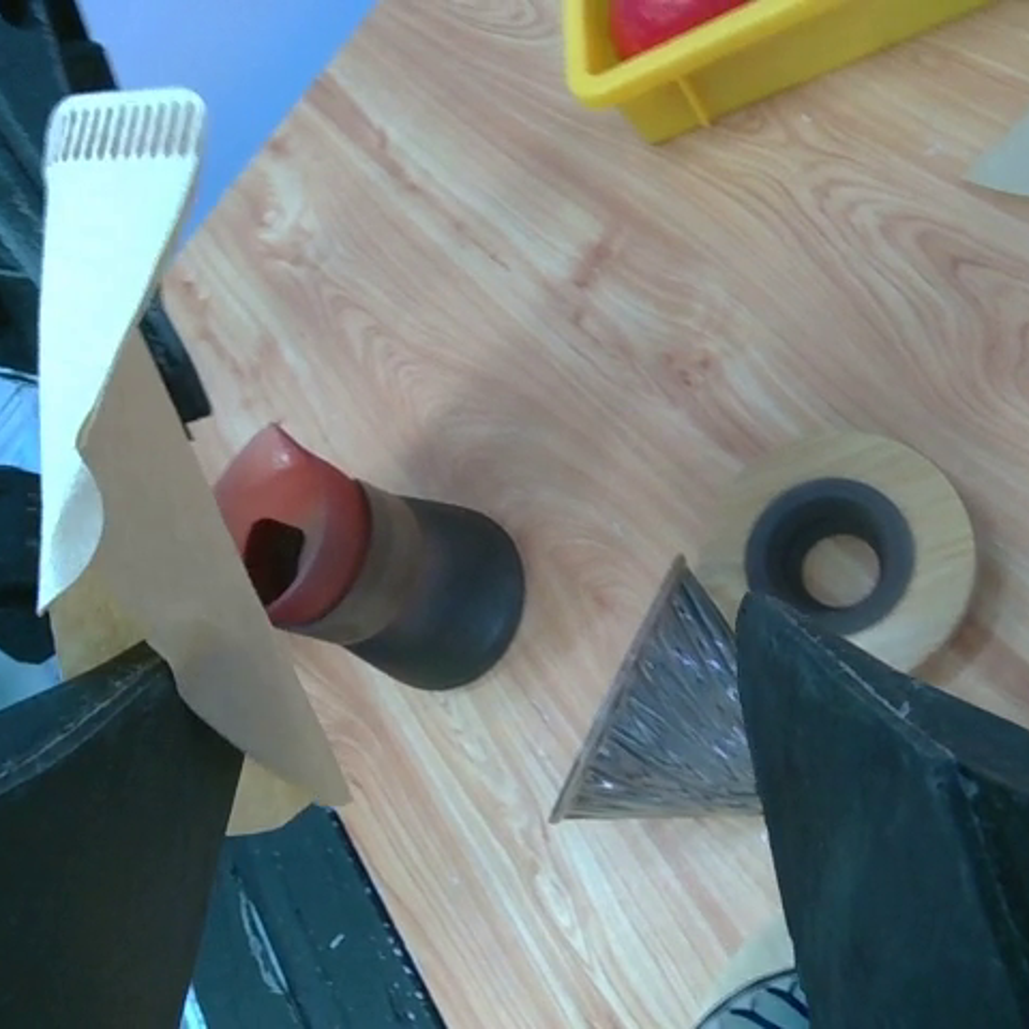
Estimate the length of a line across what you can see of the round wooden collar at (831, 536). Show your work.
True size ≈ 9.5 cm
Edge pixels: (717, 505), (973, 576)
Size in pixels = sqrt((973 - 717)^2 + (576 - 505)^2) = 266 px
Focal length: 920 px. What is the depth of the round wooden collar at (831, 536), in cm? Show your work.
Distance = focal length * true size / size in pixels = 920 * 9.5 / 266 = 32.9 cm
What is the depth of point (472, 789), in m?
0.419
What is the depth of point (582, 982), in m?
0.366
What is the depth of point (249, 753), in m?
0.139
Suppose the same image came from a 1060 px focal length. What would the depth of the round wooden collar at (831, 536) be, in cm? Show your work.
Distance = focal length * true size / size in pixels = 1060 * 9.5 / 266 = 37.9 cm
